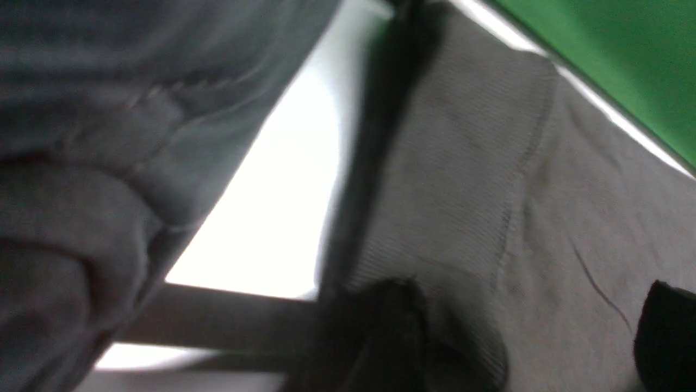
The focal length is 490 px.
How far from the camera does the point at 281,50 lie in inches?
4.06

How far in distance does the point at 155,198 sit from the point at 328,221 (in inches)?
1.67

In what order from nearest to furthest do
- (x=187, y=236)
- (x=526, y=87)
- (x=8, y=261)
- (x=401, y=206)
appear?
1. (x=8, y=261)
2. (x=187, y=236)
3. (x=401, y=206)
4. (x=526, y=87)

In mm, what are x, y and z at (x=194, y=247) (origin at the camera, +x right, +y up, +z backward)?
(-30, -9, -95)

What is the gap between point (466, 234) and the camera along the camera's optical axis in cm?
13.5

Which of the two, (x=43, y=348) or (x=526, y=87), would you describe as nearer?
(x=43, y=348)

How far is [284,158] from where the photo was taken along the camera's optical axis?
0.362 ft

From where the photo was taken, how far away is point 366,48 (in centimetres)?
12.8

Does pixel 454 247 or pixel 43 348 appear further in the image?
pixel 454 247

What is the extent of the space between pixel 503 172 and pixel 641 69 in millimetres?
96

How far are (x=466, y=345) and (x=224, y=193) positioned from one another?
74 millimetres

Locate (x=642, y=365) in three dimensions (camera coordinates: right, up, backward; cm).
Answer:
(6.9, -3.9, -11.6)

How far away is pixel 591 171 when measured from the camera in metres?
0.199

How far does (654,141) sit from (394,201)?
0.190 metres

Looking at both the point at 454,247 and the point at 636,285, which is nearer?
the point at 454,247

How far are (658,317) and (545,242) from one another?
0.064 metres

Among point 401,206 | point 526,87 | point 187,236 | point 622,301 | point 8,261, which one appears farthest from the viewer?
point 622,301

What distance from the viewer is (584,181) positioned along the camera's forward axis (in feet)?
0.639

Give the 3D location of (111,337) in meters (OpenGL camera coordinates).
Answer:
(-0.040, -0.023, -0.083)

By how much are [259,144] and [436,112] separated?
0.159ft

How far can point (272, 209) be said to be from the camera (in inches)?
4.22

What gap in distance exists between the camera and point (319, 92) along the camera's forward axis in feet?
0.387

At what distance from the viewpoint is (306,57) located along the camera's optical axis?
0.112 m
